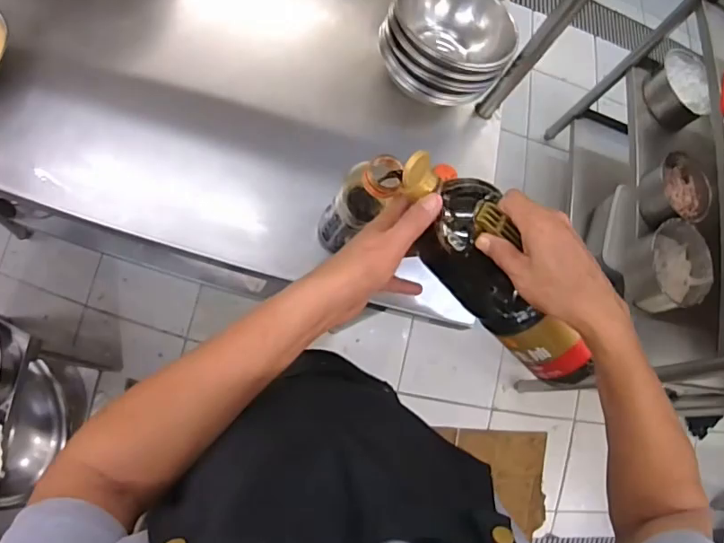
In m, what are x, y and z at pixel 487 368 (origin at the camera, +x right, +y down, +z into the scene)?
(0.386, 0.304, 1.661)

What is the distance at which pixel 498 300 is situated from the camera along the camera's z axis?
1.651 ft

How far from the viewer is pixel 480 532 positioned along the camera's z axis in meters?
0.302

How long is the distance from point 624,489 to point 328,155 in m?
0.561

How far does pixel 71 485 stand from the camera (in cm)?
33.6

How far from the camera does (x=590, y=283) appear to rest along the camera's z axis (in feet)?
1.345

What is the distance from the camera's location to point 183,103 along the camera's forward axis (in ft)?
2.339

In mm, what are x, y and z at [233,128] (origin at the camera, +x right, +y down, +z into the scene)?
(-175, -193, 719)

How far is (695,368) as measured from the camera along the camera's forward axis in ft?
4.291

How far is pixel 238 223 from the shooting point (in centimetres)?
69.9

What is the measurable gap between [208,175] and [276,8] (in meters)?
0.304

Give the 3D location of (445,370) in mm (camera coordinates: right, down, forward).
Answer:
(252, 301, 1634)

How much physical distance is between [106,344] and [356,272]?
1.266 meters

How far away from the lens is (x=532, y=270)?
1.391 feet

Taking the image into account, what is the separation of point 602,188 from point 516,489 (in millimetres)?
992

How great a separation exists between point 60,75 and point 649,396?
849mm

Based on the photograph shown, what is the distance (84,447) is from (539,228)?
387mm

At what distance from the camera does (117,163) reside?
0.672m
